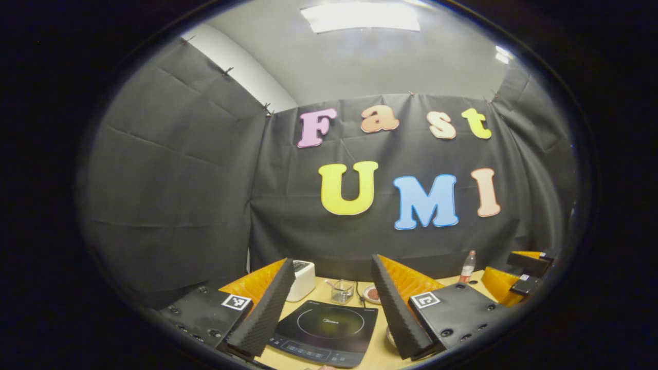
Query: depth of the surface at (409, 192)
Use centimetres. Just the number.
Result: 80.8
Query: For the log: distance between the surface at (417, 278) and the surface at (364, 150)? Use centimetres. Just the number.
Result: 95.2
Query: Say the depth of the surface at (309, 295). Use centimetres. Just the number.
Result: 62.8
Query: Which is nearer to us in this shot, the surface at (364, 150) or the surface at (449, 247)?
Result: surface at (449, 247)
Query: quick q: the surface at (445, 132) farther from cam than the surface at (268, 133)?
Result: no
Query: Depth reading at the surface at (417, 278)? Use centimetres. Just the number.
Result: 9.0
